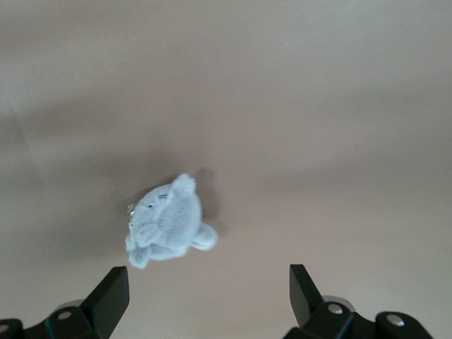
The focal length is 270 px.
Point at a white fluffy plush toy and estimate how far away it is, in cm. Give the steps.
Pixel: (167, 225)
Endpoints: (125, 241), (200, 209)
Size in pixels = √((200 − 125)² + (241 − 209)²) = 82 px
Physical size ≈ 10.0 cm
Depth = focal length × physical size / size in pixels = 270 × 10.0 / 82 = 32.9 cm
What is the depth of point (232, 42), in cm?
30.3
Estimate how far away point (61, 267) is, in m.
0.376
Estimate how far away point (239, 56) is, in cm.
30.7
